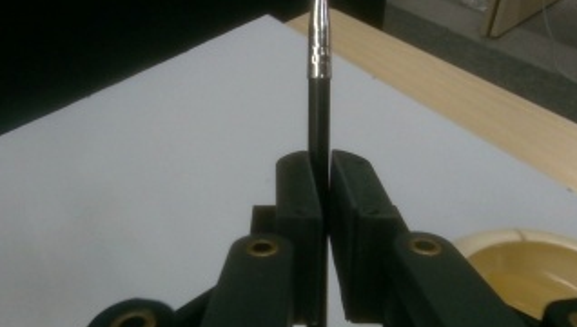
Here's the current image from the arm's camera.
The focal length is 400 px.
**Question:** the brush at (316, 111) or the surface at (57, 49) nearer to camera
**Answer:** brush at (316, 111)

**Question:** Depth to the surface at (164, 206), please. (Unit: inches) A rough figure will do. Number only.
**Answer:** 13

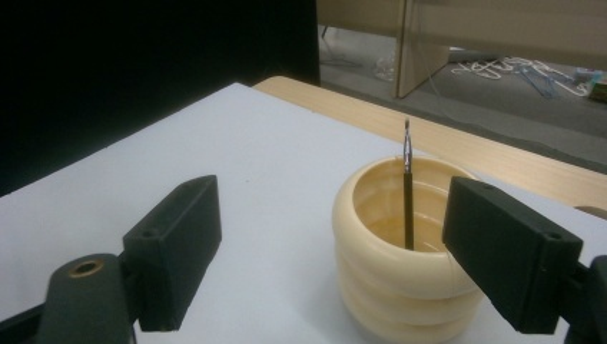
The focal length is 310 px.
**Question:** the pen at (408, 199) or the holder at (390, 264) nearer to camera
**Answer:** holder

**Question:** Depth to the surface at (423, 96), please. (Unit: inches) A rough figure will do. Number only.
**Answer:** 72

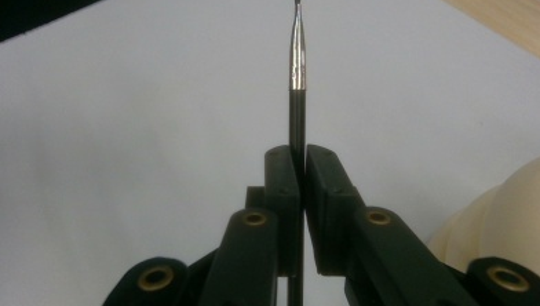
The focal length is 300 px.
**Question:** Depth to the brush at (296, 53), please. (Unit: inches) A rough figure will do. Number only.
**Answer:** 4

